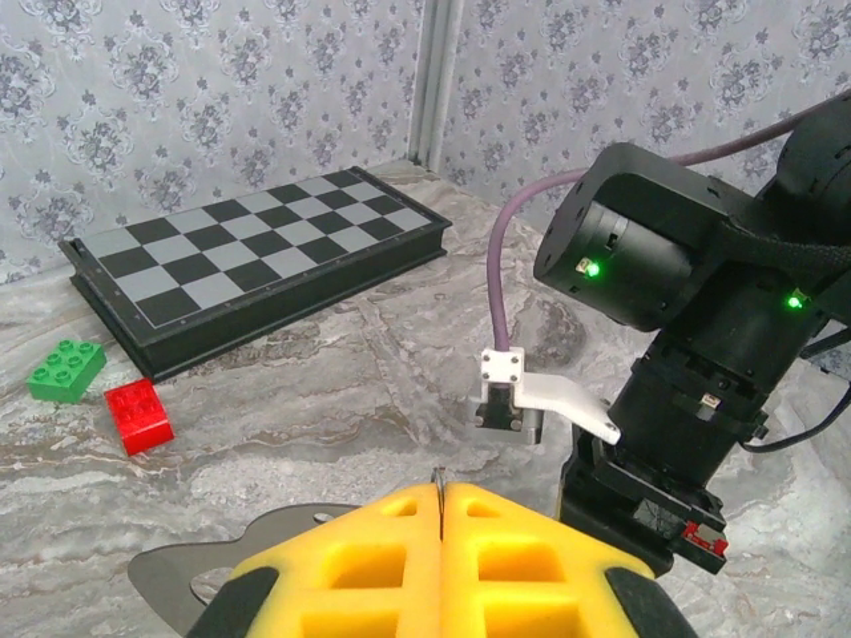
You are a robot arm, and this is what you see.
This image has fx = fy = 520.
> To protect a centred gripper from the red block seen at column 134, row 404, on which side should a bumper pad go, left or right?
left
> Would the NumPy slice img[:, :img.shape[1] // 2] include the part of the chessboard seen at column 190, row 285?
yes
